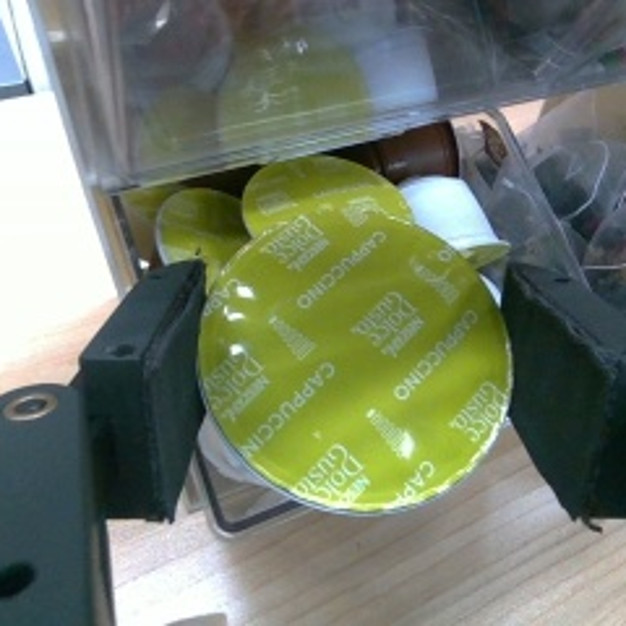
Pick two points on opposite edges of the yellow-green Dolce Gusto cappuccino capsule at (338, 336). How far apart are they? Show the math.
Real span ≈ 5.0 cm
Edge pixels: (213, 284), (507, 406)
Span in the image = √((507 − 213)² + (406 − 284)²) = 318 px
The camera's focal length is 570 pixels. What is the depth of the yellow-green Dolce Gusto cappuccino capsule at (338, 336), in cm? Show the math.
Distance from the camera = focal length × real span ÷ span in the image = 570 × 5.0 ÷ 318 = 9.0 cm
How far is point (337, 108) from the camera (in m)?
0.146
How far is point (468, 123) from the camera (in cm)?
23.6
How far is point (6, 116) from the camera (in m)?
0.400
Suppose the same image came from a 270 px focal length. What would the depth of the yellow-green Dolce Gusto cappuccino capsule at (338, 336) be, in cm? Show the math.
Distance from the camera = focal length × real span ÷ span in the image = 270 × 5.0 ÷ 318 = 4.2 cm
